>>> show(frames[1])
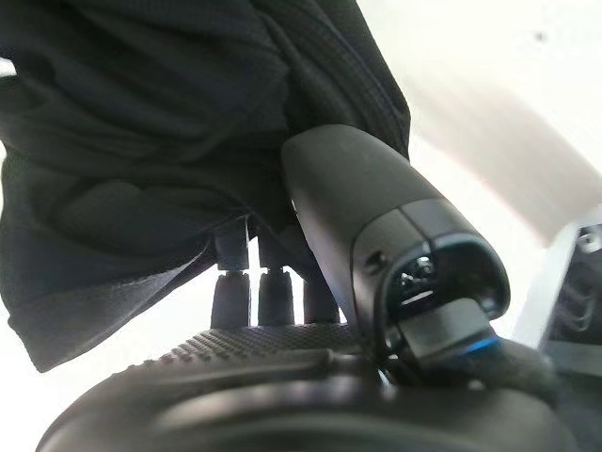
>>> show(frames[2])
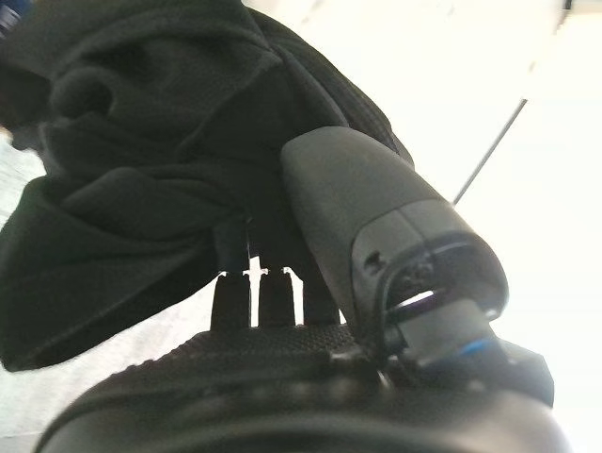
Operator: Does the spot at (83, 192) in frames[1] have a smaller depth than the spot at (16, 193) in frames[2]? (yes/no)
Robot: yes
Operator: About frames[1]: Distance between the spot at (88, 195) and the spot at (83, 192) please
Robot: 0.2 cm
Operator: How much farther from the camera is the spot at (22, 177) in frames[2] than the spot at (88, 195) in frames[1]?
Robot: 58.0 cm
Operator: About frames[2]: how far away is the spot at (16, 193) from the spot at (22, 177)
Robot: 4.7 cm
